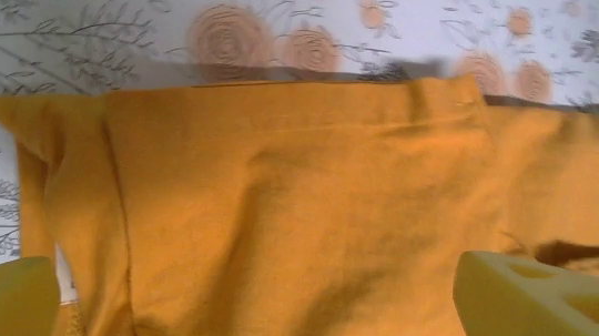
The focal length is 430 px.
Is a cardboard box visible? No
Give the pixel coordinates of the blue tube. Not in frame
